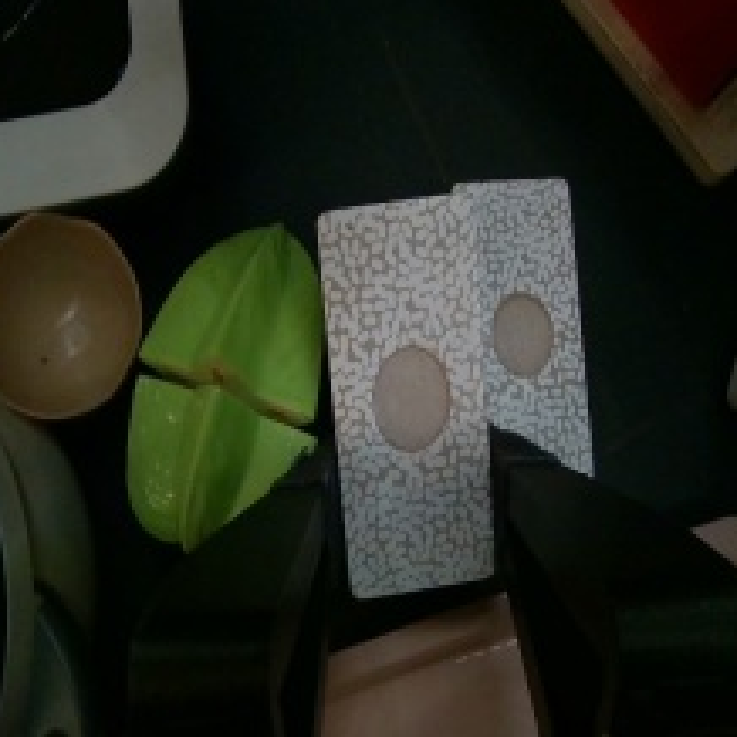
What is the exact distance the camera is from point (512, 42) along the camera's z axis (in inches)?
7.42

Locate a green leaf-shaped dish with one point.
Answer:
(224, 383)

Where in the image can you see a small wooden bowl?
[49,299]

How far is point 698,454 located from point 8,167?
0.213 metres

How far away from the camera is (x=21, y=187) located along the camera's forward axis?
140 millimetres

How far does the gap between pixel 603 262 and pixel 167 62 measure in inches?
5.62

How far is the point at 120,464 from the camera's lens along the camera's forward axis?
162mm

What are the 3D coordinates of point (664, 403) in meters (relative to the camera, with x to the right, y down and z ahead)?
(0.099, 0.009, 0.173)

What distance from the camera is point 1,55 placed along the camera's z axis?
149 millimetres

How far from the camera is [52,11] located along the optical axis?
0.495 ft

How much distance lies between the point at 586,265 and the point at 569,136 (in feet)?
0.115

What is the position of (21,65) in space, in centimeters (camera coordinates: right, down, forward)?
(-9.4, -6.2, 14.8)

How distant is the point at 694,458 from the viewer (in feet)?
0.559

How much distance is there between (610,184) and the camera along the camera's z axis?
18.3 cm

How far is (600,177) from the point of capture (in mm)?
183

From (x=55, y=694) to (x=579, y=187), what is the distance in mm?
186
